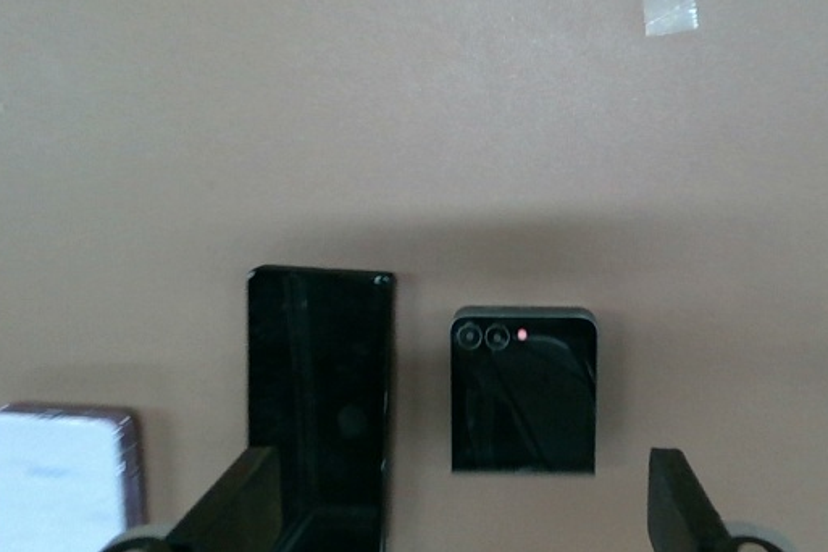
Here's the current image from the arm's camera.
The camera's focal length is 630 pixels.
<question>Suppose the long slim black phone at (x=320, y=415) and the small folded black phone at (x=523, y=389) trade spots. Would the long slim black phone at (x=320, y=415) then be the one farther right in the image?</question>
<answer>yes</answer>
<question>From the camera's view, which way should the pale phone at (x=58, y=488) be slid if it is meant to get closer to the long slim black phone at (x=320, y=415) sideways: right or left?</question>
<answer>right</answer>
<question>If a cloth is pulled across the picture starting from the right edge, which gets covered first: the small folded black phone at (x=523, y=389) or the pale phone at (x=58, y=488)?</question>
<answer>the small folded black phone</answer>
